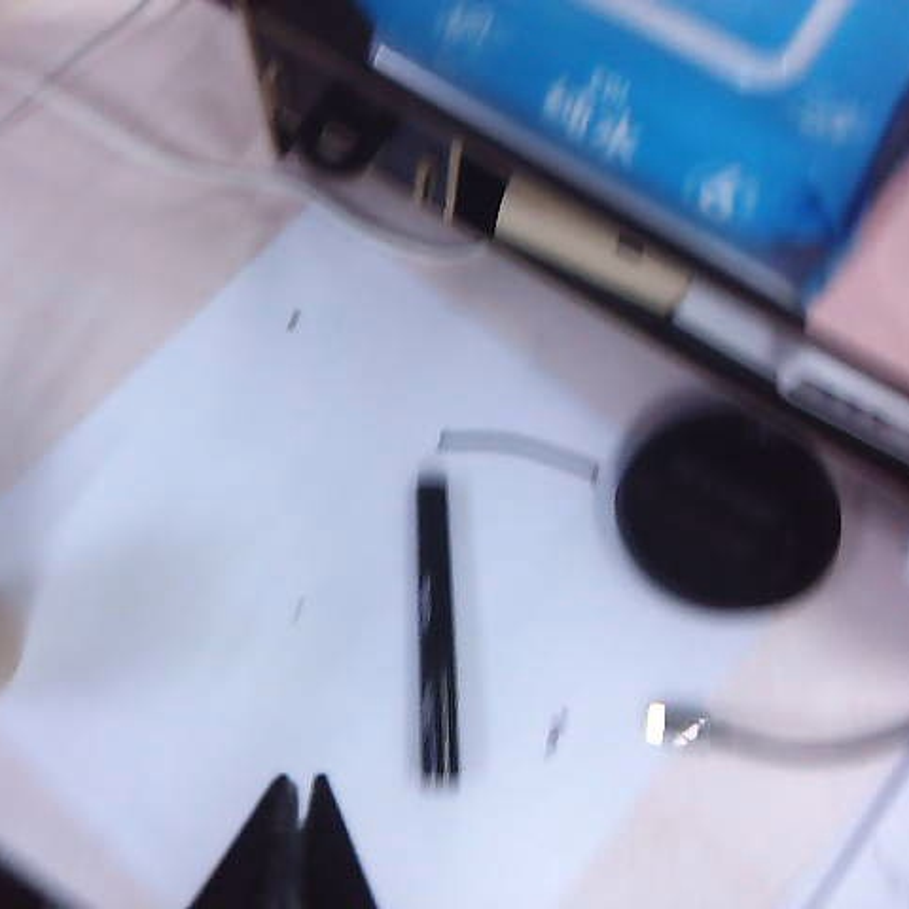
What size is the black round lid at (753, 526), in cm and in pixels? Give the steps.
Real span ≈ 9.9 cm
Endpoints: (628, 462), (827, 565)
Span in the image = √((827 − 628)² + (565 − 462)²) = 224 px
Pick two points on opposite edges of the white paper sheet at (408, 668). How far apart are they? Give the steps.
Real span ≈ 31.0 cm
Endpoints: (133, 377), (587, 857)
Span in the image = √((587 − 133)² + (857 − 377)²) = 661 px
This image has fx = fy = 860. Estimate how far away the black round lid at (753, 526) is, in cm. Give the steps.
Distance from the camera = focal length × real span ÷ span in the image = 860 × 9.9 ÷ 224 = 38.0 cm
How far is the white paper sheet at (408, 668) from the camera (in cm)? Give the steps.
Distance from the camera = focal length × real span ÷ span in the image = 860 × 31.0 ÷ 661 = 40.3 cm
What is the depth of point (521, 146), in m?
0.336
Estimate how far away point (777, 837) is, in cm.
38.3
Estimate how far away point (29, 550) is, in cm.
41.2
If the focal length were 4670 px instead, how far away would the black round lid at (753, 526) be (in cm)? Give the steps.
Distance from the camera = focal length × real span ÷ span in the image = 4670 × 9.9 ÷ 224 = 206.4 cm
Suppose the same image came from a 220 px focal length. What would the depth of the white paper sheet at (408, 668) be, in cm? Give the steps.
Distance from the camera = focal length × real span ÷ span in the image = 220 × 31.0 ÷ 661 = 10.3 cm
